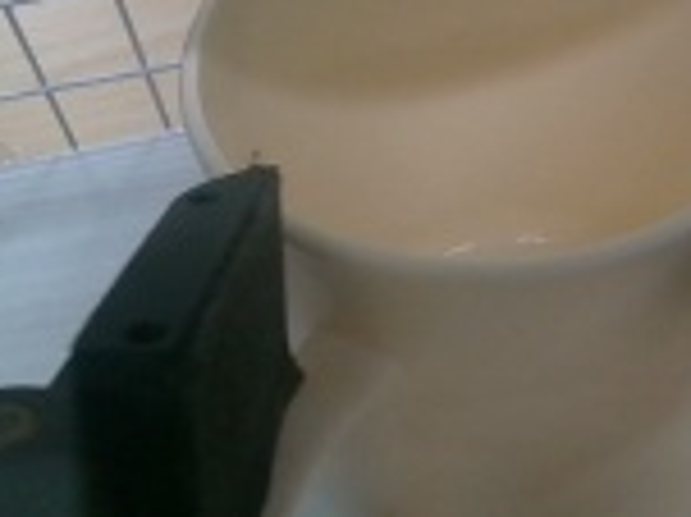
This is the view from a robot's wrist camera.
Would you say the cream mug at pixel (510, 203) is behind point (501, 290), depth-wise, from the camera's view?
yes
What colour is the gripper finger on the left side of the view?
It is a very dark, nearly black colour with a slight green tint.
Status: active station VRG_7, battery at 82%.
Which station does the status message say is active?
The active station is VRG_7.
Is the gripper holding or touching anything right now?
The dark finger is right up against the rim of the cream-coloured container, but I can't tell whether it is actually gripping it.
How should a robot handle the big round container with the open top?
Grip it gently by its rim or side and keep it upright, in case it is breakable or has something inside.
